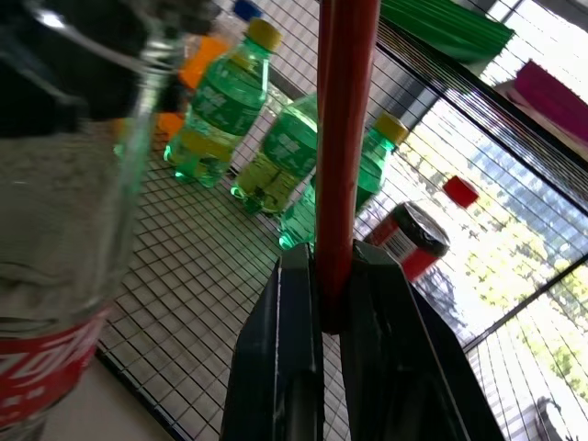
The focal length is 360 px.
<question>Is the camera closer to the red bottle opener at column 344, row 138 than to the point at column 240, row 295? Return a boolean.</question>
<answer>true</answer>
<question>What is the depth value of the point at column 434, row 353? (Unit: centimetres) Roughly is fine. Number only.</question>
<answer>6</answer>
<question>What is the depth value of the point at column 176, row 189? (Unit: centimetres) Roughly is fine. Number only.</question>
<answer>34</answer>
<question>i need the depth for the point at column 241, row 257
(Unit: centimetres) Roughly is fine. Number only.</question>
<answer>32</answer>
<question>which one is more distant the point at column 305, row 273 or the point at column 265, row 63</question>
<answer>point at column 265, row 63</answer>
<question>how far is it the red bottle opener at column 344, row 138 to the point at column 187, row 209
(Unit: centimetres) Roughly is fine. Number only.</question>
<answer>27</answer>
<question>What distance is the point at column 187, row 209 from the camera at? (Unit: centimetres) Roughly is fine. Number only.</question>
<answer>32</answer>
